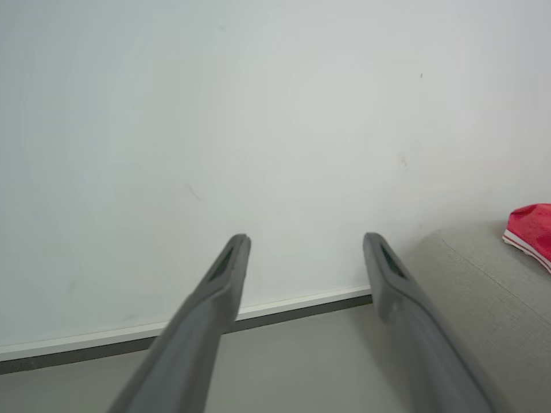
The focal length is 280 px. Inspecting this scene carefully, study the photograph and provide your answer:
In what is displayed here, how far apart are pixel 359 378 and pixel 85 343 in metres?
0.57

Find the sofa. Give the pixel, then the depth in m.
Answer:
(506, 321), 0.379 m

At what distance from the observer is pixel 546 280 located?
0.39m

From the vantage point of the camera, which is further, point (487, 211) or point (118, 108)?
point (487, 211)

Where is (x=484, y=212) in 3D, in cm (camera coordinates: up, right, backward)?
(-1.6, 60.6, -75.4)

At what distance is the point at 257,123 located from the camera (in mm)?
461

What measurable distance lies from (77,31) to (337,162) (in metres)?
0.42

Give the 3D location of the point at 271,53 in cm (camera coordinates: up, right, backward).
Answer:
(22.5, -0.6, -41.9)

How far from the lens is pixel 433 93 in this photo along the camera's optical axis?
0.53 m

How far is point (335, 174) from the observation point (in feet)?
1.80

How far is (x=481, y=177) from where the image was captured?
68.3 cm

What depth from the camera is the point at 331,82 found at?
1.521 feet

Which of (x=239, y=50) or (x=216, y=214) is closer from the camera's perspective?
(x=239, y=50)

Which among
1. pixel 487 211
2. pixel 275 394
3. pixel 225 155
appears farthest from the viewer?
pixel 487 211

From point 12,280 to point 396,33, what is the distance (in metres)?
0.75

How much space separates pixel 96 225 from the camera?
462mm

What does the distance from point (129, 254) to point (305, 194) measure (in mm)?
334

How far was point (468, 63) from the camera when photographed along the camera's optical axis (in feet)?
1.70
